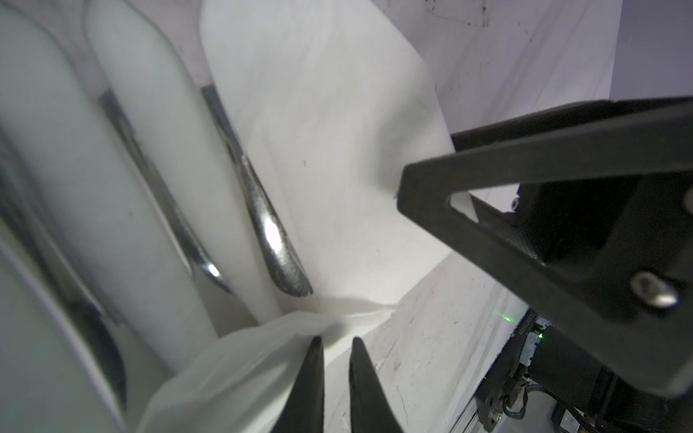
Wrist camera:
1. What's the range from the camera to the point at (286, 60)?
7.3 centimeters
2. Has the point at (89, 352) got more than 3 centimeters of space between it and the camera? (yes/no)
yes
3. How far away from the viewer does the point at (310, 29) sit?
7.4 centimeters
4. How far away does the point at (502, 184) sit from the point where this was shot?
6.6 centimeters
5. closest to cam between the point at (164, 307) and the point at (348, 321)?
the point at (164, 307)
